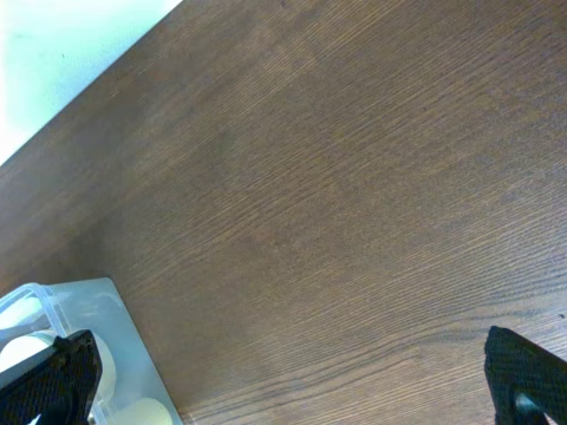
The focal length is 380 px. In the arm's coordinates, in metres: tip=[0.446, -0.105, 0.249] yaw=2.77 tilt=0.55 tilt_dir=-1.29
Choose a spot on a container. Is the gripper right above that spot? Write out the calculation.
Container: at (23, 319)
Spot straight below the gripper: (387, 251)
Offset right in the image ≈ -0.388 m
Offset up in the image ≈ -0.090 m
Image right, in the arm's axes = (cos(yaw), sin(yaw)) = (cos(2.77), sin(2.77)) = (-0.932, 0.363)
Image up, in the arm's axes = (-sin(yaw), cos(yaw)) = (-0.363, -0.932)
Move = offset right · image right + offset up · image up = -0.388 · (-0.932, 0.363) + (-0.090) · (-0.363, -0.932) = (0.394, -0.057) m
Target = tip + move = (0.446, -0.105) + (0.394, -0.057) = (0.840, -0.162) m
Length of the move = √(0.394² + (-0.057)²) = 0.398 m
Lined up (within 0.02 m)? 0.398 ≥ 0.02, so no
